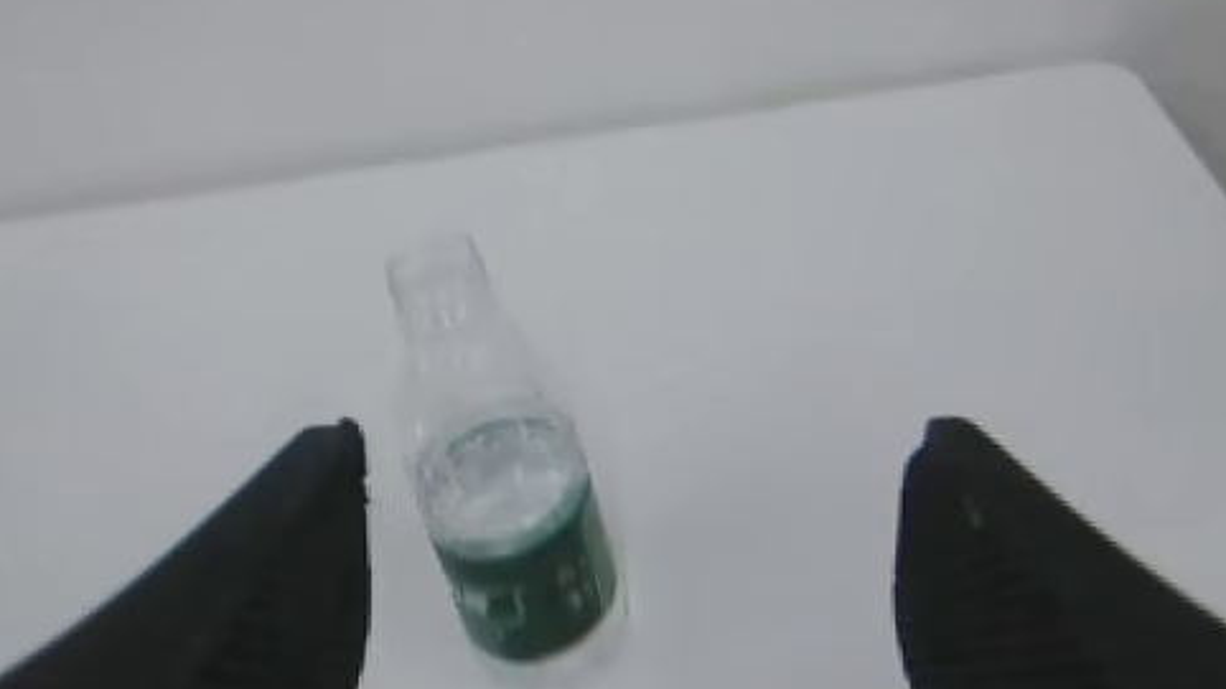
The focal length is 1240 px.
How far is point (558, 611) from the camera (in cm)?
38.2
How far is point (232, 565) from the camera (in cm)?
9.4
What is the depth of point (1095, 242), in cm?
54.6
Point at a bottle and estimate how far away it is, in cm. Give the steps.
Position in the image: (502, 476)
Endpoints: (411, 476), (570, 423)
Apparent size = sqrt((570 - 411)^2 + (476 - 423)^2) = 168 px
True size ≈ 4.9 cm
Depth = focal length * true size / apparent size = 1240 * 4.9 / 168 = 36.2 cm
